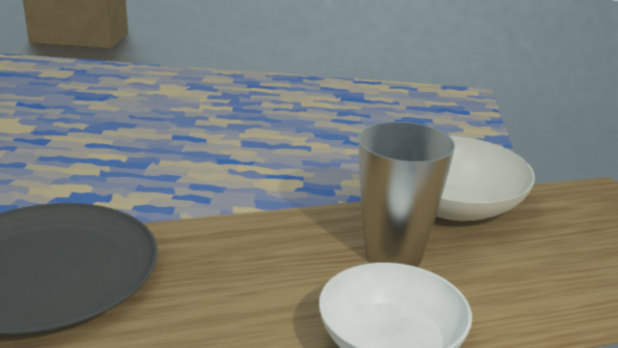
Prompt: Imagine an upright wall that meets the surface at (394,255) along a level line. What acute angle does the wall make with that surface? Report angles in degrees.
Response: 9°.

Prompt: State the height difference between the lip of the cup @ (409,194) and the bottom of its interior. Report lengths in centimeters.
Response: 11.6 centimeters.

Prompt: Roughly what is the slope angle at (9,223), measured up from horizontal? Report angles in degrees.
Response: 23°.

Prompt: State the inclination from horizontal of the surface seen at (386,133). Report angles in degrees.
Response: 86°.

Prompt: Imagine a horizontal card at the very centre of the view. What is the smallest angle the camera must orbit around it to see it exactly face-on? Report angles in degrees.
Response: 63°.

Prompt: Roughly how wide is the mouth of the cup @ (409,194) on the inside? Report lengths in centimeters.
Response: 8.3 centimeters.

